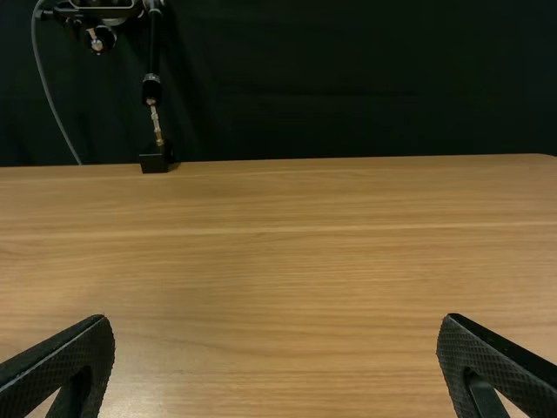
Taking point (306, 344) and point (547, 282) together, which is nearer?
point (306, 344)

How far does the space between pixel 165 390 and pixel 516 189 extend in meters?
0.527

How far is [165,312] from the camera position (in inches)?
12.21

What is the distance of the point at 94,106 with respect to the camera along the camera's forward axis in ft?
2.251

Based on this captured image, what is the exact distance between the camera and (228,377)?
252mm

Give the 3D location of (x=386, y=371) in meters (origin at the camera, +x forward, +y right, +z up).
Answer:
(0.250, 0.085, -0.120)

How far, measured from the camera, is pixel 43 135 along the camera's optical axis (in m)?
0.720

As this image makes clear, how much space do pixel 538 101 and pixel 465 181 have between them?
0.299 m

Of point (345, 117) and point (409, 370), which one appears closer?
point (409, 370)

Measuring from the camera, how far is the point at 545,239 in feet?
1.262

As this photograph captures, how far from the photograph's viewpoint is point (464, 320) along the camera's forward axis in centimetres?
8.5

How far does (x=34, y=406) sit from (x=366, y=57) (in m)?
0.685

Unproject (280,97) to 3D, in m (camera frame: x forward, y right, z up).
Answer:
(0.671, 0.015, 0.226)

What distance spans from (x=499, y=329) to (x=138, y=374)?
293mm

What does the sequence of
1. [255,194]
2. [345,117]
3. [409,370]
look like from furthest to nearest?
[345,117], [255,194], [409,370]

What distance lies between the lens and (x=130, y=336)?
0.288 metres

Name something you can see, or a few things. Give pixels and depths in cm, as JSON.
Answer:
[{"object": "bare wooden table", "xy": [278, 287], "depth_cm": 33.2}, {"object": "black stand", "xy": [155, 160], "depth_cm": 58.2}]

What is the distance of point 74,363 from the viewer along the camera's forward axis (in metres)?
0.079
